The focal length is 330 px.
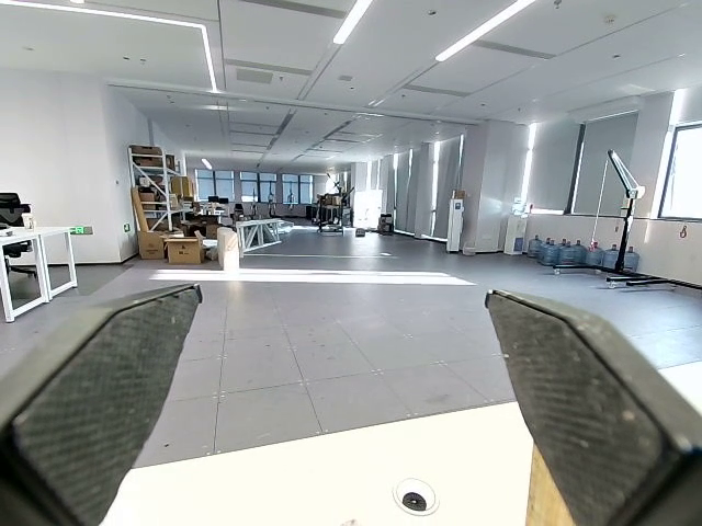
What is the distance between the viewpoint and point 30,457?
43mm

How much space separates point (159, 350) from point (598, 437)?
0.09 meters

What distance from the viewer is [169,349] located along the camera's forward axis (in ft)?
0.27

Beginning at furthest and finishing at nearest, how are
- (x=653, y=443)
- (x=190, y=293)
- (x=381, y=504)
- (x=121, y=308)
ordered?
(x=381, y=504), (x=190, y=293), (x=121, y=308), (x=653, y=443)

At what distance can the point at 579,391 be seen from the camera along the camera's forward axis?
0.06 metres

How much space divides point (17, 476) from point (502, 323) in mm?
96

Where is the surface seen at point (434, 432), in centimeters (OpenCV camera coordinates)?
(13.9, 25.0, 54.5)

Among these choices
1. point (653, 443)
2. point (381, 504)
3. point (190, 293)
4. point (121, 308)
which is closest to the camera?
point (653, 443)

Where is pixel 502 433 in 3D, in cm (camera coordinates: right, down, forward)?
(25.1, 25.2, 54.8)

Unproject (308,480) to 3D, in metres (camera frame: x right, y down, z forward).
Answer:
(-0.055, 0.269, 0.446)

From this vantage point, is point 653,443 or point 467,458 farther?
point 467,458

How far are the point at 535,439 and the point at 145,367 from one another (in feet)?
0.28

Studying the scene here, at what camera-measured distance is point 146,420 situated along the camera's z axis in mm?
74

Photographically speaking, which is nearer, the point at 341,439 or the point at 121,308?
the point at 121,308

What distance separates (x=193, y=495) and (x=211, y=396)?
1.56 meters

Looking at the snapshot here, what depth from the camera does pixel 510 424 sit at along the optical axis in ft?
1.87

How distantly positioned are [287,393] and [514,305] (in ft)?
6.36

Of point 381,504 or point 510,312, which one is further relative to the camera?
point 381,504

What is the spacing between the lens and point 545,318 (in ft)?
0.23

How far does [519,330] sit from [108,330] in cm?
8.7

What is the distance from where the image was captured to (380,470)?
0.47 meters

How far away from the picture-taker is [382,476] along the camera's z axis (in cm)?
45.6

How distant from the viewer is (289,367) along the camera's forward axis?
84.86 inches
